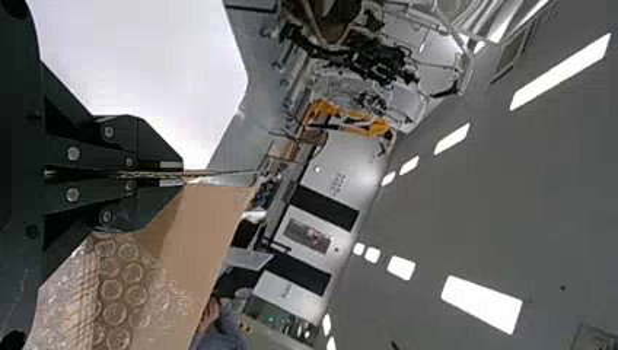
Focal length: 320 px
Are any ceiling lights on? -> Yes, several ceiling lights are lit.
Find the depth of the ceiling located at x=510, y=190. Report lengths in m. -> 3.2m
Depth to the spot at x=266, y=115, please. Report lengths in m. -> 3.8m
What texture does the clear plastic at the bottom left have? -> It is covered in raised round bubbles.
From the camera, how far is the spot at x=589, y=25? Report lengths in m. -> 3.1m
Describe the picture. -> A black gripper holds the edge of a brown, cardboard-like piece with bubble wrap in a tilted view of a large room with ceiling lights, equipment and an orange robot arm in the background.
